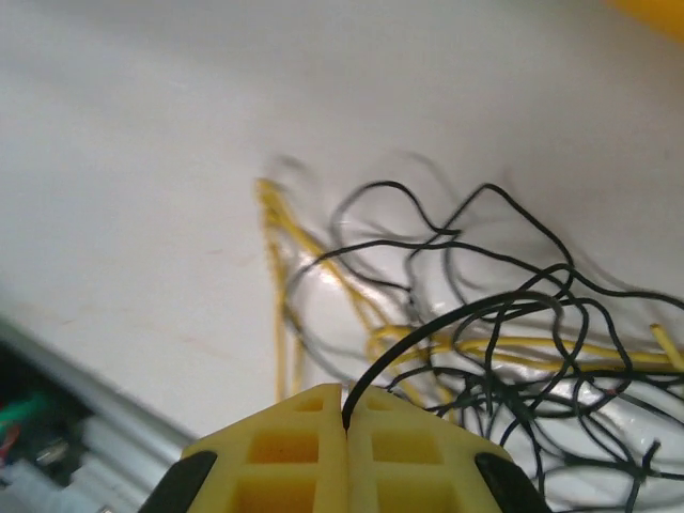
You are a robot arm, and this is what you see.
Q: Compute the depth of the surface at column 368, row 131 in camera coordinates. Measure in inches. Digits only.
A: 5.7
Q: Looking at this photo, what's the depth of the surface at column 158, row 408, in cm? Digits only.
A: 22.1
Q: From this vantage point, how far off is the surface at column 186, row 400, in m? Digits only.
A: 0.211
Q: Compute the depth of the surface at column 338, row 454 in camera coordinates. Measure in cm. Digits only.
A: 6.3
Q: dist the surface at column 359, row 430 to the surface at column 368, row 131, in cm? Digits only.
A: 10.4
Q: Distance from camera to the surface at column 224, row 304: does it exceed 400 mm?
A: Nope.
